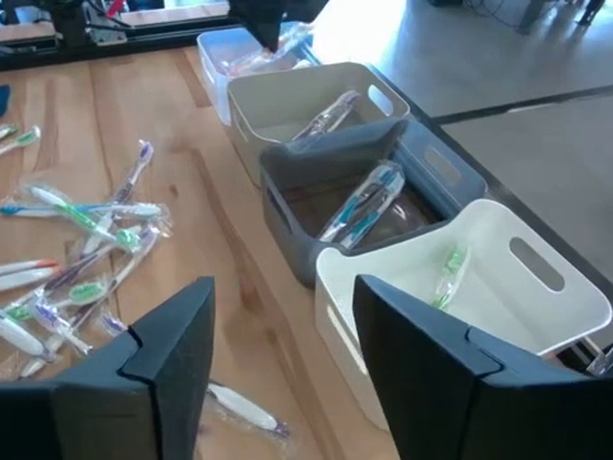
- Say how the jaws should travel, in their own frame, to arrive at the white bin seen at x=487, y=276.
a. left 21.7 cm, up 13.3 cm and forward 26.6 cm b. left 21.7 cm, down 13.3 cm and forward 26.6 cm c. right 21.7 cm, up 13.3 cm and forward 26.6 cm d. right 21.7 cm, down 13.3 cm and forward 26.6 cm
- d. right 21.7 cm, down 13.3 cm and forward 26.6 cm
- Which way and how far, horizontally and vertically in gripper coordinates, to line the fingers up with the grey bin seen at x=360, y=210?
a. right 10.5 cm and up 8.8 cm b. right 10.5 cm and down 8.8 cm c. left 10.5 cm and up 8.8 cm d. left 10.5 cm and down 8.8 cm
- b. right 10.5 cm and down 8.8 cm
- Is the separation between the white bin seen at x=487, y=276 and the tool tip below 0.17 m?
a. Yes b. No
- b. No
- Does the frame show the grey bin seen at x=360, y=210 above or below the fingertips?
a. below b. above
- b. above
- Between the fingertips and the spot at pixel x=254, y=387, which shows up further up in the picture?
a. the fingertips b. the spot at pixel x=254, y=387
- a. the fingertips
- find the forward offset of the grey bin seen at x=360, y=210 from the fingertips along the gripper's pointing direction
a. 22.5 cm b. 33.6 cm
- b. 33.6 cm
